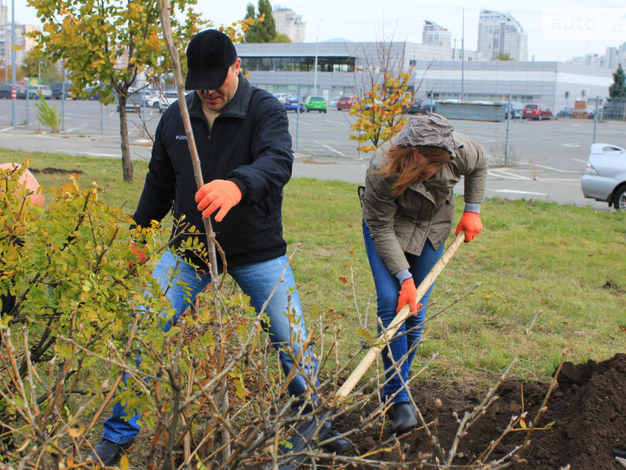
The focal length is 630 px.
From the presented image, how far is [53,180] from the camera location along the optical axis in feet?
33.2

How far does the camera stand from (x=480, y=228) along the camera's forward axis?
3.60 m

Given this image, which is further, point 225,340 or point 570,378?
point 570,378

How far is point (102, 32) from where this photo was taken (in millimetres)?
9010

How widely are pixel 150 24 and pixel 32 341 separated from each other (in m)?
7.94

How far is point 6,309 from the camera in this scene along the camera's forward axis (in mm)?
2468

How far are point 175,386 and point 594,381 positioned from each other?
8.14 feet

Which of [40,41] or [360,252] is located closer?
[360,252]

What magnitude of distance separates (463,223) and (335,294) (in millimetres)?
1912

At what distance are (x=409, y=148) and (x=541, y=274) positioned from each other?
145 inches

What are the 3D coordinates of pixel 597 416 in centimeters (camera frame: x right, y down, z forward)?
(132, 84, 291)

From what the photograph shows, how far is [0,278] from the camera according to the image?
79.4 inches

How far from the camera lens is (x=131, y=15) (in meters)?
8.85

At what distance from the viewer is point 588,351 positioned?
4181mm

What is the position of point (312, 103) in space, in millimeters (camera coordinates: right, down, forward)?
(-25, -9156, 43563)

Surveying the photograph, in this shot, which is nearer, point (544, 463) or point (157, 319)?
point (157, 319)

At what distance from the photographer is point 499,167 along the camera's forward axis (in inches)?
682

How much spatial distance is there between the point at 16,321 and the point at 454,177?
2.11 metres

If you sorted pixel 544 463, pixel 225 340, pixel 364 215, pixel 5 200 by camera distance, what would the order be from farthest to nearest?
1. pixel 364 215
2. pixel 544 463
3. pixel 5 200
4. pixel 225 340

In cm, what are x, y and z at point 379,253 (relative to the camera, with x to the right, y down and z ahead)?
(34, 10, 319)

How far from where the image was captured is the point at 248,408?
332 centimetres

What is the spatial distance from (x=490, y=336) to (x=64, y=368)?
11.0 feet

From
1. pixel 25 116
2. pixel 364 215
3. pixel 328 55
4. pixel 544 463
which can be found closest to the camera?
pixel 544 463
